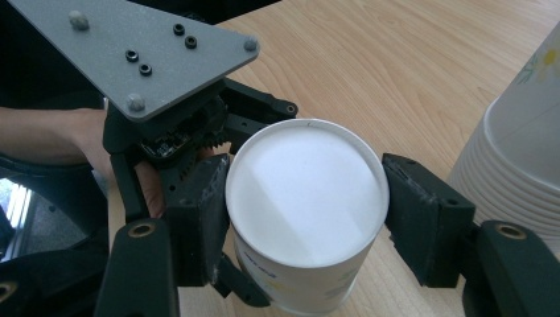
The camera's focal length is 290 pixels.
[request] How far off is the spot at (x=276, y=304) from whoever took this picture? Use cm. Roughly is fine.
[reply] 13 cm
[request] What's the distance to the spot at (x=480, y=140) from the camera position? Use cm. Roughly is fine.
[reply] 15 cm
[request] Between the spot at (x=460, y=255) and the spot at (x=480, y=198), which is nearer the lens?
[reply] the spot at (x=460, y=255)
